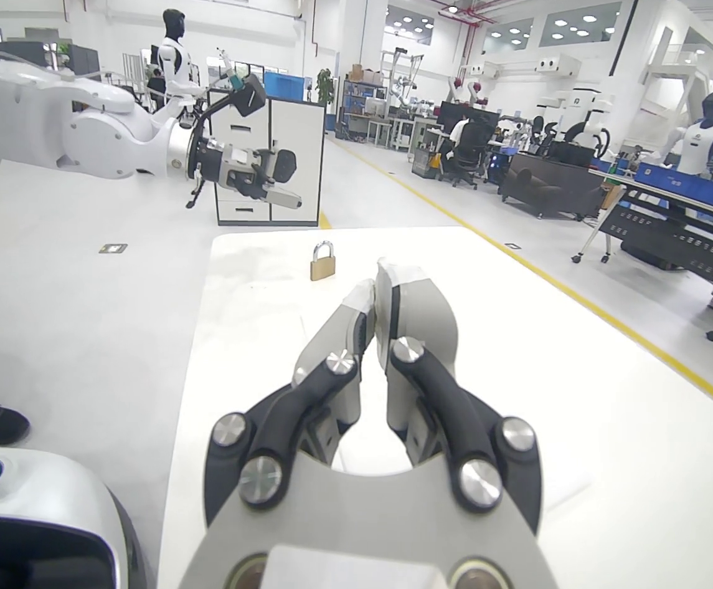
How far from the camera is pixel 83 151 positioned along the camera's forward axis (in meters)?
0.323

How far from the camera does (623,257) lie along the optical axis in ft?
8.962

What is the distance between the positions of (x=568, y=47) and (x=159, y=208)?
22.354ft

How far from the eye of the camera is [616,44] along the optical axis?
13.176ft

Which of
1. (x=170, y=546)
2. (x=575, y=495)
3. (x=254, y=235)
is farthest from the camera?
(x=254, y=235)

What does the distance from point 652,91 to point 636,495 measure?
6.742m

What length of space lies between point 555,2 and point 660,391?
7.519 m

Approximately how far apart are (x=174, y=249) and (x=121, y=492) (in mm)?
1475

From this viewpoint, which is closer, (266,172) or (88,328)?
(266,172)

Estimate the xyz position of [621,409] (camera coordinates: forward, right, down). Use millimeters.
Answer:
(319, 298, 130)

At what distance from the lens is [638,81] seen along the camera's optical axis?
393.7 cm

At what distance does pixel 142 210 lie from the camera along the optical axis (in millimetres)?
2245

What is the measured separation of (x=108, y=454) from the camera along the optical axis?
87.5cm

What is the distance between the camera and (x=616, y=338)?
429 millimetres

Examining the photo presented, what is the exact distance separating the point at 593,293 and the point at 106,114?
2.594m

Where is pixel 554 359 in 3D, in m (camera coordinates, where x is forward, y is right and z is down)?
(0.379, 0.258, 0.084)

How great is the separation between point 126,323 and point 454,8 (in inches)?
292.90

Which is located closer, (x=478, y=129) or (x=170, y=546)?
(x=170, y=546)

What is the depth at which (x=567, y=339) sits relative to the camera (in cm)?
41.6

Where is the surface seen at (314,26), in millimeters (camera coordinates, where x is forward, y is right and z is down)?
(5108, -775, -5030)

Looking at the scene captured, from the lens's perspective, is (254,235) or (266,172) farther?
(254,235)

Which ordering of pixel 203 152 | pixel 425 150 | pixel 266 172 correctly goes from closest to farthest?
pixel 203 152
pixel 266 172
pixel 425 150

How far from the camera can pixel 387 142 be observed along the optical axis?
5483mm
